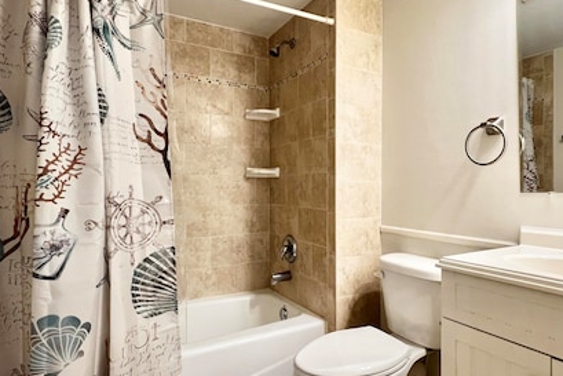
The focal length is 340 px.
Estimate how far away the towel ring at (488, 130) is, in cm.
138.2
